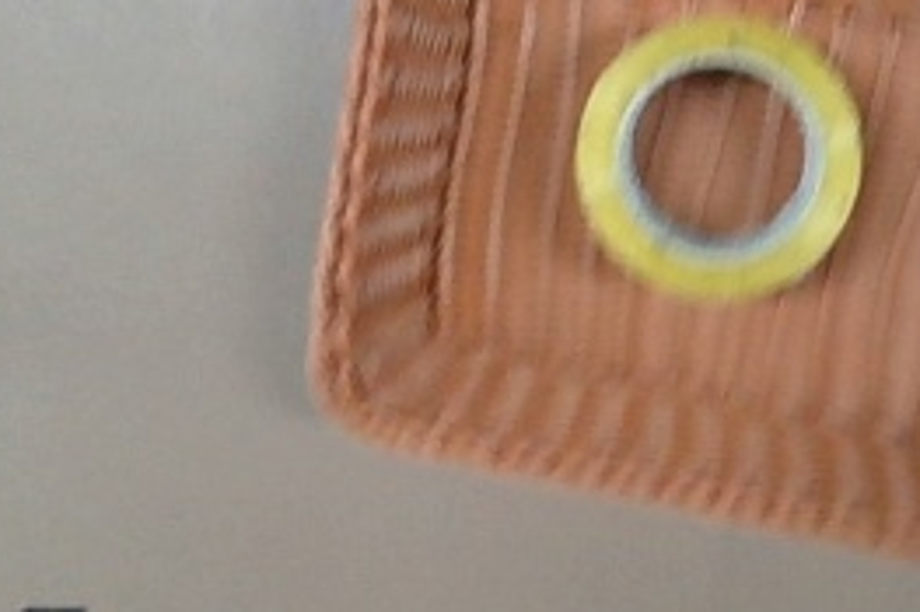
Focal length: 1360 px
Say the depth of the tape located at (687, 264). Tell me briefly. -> Approximately 55.1 cm.
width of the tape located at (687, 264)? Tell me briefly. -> I'd put it at 11.5 cm.
